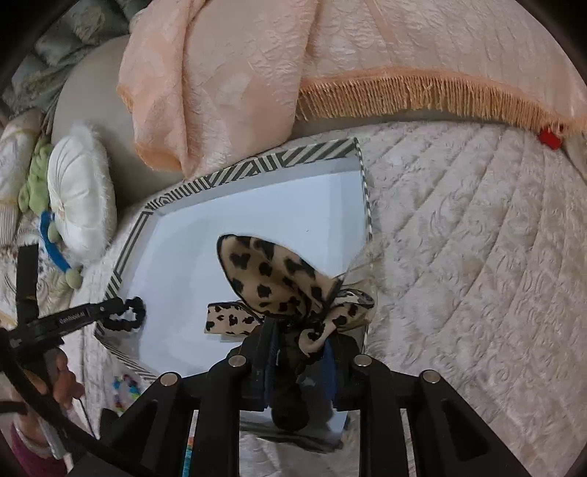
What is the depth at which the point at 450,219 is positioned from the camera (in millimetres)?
145

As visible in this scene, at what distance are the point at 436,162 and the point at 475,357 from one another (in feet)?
0.581

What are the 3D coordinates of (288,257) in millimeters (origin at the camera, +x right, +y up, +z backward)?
(-3, 1, -95)

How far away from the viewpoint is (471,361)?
96 millimetres

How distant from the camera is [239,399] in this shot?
0.062m

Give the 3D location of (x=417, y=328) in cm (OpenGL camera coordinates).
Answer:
(7.6, -4.3, -12.3)

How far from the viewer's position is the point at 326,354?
8.6 centimetres

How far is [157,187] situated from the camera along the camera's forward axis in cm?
47.3

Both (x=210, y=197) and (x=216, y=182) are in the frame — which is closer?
(x=216, y=182)

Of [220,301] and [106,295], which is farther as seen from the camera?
[106,295]

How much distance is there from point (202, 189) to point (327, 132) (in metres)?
0.183

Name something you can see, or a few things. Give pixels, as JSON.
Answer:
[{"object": "leopard-print bow hair tie", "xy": [272, 279]}]

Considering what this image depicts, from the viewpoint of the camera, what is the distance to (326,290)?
0.331ft

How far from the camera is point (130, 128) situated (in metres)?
0.331

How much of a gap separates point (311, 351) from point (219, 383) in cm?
4.5

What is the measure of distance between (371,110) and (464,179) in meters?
0.134

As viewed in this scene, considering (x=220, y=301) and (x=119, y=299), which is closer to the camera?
(x=220, y=301)

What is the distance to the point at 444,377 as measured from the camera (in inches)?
3.97
